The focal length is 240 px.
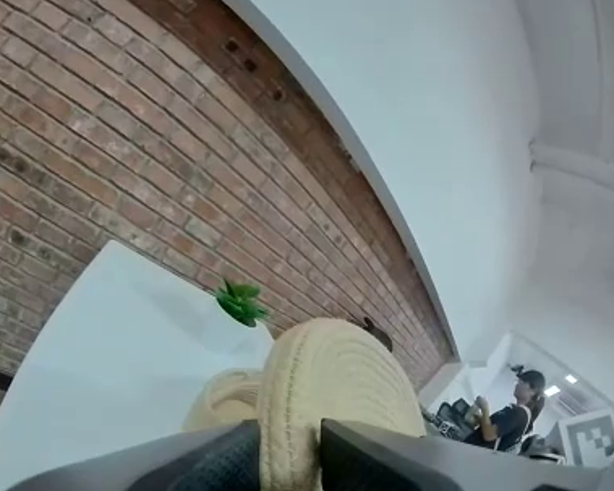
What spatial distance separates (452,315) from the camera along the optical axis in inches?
62.57

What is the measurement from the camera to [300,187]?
86.0 cm

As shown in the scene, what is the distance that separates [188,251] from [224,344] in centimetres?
37.2

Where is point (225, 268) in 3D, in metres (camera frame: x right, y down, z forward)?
(-0.274, 0.072, 0.802)

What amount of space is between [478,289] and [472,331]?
0.596 m

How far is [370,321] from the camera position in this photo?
1142 mm

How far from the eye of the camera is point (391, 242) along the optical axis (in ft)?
3.891

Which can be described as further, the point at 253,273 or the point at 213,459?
the point at 253,273

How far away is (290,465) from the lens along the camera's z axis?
0.261ft

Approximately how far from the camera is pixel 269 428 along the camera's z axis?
88 millimetres

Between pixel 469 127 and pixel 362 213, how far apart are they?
674 millimetres

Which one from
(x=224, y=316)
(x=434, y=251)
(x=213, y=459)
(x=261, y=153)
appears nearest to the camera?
(x=213, y=459)

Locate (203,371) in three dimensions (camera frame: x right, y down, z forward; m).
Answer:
(-0.191, 0.228, 0.384)

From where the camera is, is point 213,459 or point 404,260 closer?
point 213,459

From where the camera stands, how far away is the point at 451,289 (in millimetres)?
1426

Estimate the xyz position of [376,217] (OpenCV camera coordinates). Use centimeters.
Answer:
(30.7, -12.6, 108.8)

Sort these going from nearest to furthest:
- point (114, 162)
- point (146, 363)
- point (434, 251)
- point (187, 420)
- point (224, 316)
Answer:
point (187, 420) < point (146, 363) < point (224, 316) < point (114, 162) < point (434, 251)

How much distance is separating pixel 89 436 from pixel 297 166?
844 millimetres

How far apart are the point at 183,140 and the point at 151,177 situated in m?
0.136

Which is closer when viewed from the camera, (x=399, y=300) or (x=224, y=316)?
(x=224, y=316)

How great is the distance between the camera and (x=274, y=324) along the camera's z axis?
97.8cm

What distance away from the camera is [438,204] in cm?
107.3

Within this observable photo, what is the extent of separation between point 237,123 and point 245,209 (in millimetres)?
261
